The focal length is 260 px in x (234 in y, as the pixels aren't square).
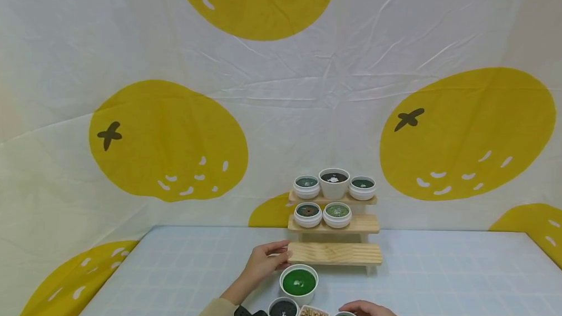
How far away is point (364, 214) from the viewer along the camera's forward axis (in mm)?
576

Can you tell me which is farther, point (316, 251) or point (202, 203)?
point (202, 203)

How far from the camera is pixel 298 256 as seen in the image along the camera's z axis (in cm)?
53.4

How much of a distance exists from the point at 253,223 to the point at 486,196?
0.59 meters

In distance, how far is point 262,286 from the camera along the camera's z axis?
0.54 m

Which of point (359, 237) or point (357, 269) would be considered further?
point (359, 237)

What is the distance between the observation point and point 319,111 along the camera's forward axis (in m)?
0.52

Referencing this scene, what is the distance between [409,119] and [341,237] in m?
0.36

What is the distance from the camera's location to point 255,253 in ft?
1.72

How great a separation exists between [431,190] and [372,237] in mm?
197

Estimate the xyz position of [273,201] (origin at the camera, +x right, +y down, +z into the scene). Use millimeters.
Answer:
(-18, 123, 657)

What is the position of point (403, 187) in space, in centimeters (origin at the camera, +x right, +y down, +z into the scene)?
(29.0, 7.7, 58.7)

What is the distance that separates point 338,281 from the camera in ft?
1.75

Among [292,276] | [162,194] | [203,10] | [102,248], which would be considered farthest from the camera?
[162,194]

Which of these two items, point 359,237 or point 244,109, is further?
point 359,237

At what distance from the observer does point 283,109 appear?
1.715ft

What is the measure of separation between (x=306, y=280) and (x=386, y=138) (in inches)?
14.22

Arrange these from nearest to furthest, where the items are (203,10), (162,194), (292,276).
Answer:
(203,10) < (292,276) < (162,194)

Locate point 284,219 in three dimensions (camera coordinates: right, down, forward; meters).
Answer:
(0.010, 0.181, 0.675)

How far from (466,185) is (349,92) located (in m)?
0.37

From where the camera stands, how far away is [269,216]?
682 mm

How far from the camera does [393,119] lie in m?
0.51

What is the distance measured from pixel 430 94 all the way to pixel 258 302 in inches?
21.89
